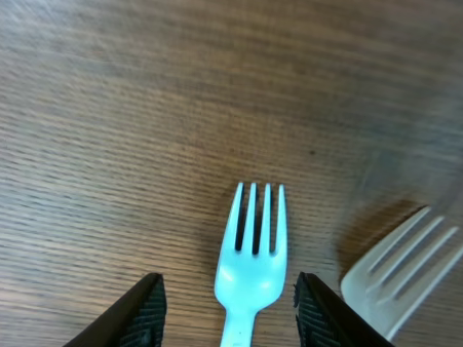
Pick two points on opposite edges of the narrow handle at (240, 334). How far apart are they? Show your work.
Real size ≈ 1.3 cm
Edge pixels: (222, 332), (252, 336)
Size in the image = √((252 - 222)² + (336 - 332)²) = 30 px
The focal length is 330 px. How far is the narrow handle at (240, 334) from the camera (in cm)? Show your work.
Depth = focal length · real size / size in the image = 330 · 1.3 / 30 = 14.3 cm
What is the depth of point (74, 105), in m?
0.101
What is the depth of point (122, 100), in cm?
10.2
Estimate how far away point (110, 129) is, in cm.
10.5
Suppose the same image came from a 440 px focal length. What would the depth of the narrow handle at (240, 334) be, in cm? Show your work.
Depth = focal length · real size / size in the image = 440 · 1.3 / 30 = 19.1 cm
